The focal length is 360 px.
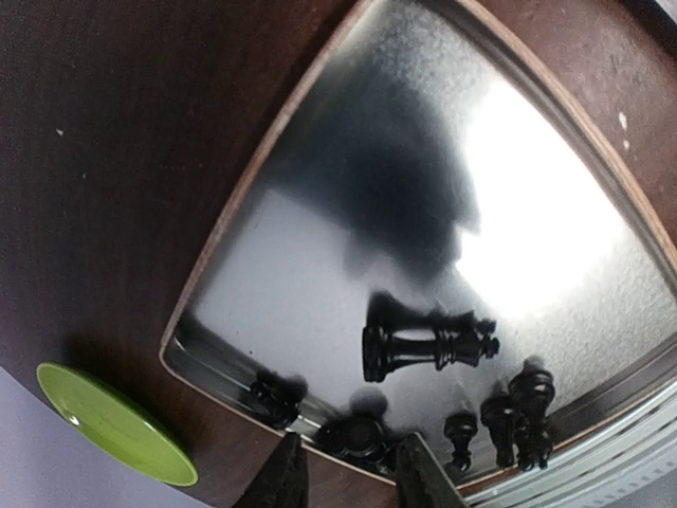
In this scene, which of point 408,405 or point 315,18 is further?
point 408,405

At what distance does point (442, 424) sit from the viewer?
0.495 ft

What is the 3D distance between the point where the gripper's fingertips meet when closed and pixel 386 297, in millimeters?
49

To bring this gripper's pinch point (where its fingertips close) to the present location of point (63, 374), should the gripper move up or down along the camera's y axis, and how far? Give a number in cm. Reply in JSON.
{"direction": "down", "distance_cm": 2.4}

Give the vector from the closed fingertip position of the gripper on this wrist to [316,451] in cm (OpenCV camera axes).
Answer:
(-1.6, 3.8, 6.3)

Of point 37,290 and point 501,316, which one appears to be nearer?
point 501,316

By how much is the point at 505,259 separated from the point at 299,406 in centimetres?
11.3

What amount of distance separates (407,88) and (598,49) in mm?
53

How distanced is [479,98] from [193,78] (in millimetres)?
79

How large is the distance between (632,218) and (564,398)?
8.7 centimetres

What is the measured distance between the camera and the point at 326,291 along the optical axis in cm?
11.9

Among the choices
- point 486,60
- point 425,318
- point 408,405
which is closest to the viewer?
point 486,60

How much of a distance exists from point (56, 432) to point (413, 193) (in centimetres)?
47.4

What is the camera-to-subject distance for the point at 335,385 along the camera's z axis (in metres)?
0.15

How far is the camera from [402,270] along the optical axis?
0.11 meters

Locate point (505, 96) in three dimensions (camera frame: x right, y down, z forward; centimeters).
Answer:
(3.9, -4.1, 7.6)

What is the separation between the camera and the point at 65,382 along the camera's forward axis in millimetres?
197

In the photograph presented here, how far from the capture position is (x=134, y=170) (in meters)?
0.11

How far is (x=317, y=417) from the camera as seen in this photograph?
0.16 m

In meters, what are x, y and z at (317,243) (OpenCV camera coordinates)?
(-0.009, -0.006, 0.110)

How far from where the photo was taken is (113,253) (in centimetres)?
13.0

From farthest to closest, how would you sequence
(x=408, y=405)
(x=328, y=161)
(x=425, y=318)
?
1. (x=408, y=405)
2. (x=425, y=318)
3. (x=328, y=161)

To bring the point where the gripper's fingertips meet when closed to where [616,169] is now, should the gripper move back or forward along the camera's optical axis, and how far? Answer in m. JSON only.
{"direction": "back", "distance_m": 0.024}

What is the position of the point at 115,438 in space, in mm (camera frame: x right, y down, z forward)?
(-202, 152, 239)

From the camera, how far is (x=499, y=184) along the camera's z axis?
8.9 centimetres

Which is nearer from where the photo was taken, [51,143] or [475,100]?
[475,100]
